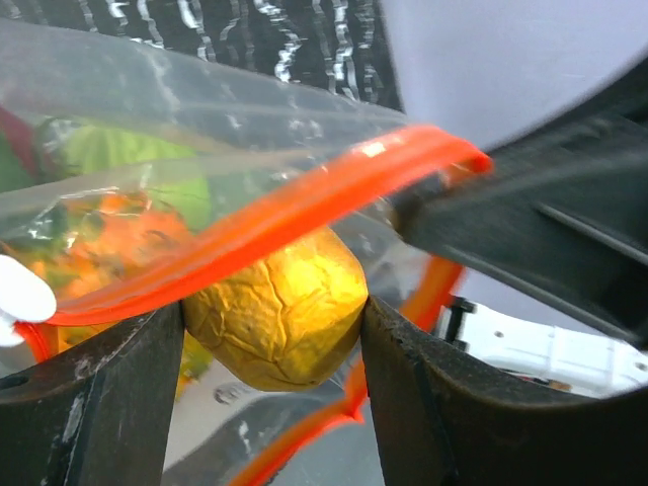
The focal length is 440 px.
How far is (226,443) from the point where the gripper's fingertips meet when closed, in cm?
34.5

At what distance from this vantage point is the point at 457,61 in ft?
2.140

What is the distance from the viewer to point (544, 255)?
13.3 centimetres

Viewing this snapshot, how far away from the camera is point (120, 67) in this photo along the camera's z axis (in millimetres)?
331

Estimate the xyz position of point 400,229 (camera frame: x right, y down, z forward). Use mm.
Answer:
(21, -4, 128)

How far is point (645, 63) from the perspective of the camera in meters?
0.137

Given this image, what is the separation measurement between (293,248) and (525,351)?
0.409 m

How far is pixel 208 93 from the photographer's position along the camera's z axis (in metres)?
0.396

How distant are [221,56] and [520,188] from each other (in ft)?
1.207

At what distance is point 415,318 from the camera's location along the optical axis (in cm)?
15.4

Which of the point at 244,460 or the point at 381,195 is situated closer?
the point at 381,195

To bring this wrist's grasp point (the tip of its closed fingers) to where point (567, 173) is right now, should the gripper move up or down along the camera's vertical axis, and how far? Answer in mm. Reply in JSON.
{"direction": "up", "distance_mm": 38}

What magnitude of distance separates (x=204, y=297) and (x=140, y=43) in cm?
30.7

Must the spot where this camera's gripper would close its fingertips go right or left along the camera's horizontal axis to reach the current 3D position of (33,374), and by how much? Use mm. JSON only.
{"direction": "left", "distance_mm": 35}

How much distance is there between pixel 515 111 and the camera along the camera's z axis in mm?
642

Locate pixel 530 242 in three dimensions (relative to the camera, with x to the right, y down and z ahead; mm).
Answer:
(57, 0, 129)

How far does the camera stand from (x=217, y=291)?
0.397 ft

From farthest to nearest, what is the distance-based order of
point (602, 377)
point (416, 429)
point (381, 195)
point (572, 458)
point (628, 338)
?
1. point (602, 377)
2. point (628, 338)
3. point (381, 195)
4. point (416, 429)
5. point (572, 458)

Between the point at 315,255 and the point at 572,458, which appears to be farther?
the point at 315,255

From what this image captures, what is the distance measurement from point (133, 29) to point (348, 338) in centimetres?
33.1

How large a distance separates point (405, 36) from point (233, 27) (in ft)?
1.096

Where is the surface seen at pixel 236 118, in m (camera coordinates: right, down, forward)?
(-0.084, -0.118, 0.410)

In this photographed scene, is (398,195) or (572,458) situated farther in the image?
(398,195)

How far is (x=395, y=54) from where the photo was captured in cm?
66.5

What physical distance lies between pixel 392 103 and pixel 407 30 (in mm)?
110

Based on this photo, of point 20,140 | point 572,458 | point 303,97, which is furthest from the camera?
point 303,97

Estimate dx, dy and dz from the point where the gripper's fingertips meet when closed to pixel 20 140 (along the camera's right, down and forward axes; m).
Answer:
(-0.179, -0.087, 0.117)
